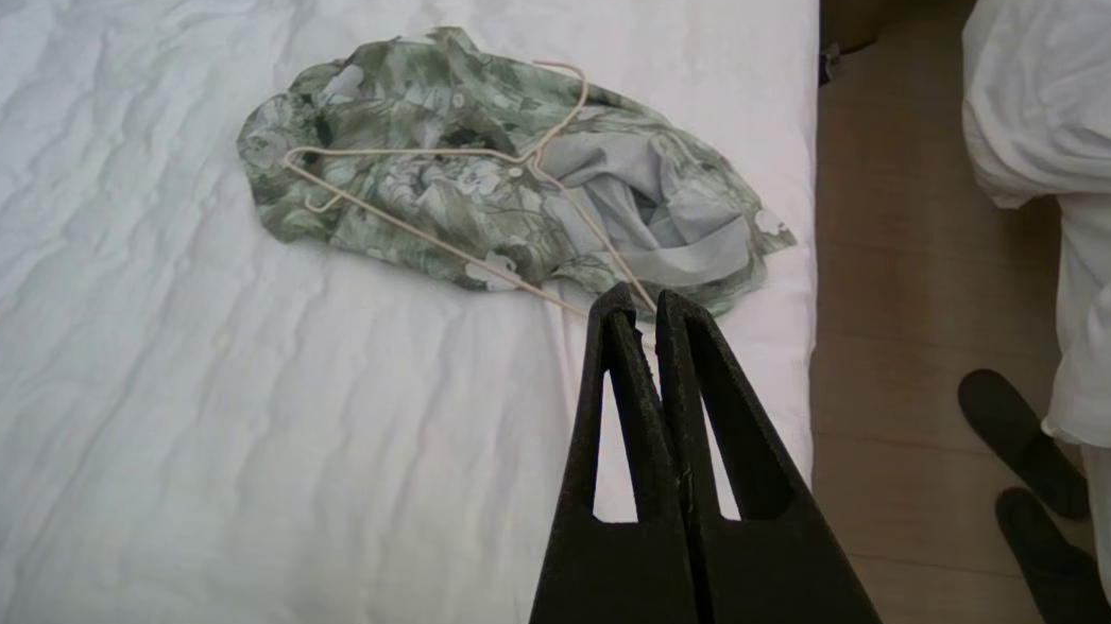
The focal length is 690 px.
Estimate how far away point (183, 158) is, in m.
0.673
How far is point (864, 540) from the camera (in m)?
1.132
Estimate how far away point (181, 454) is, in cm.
53.9
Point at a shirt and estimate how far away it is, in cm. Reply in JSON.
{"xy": [492, 176], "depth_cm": 61.7}
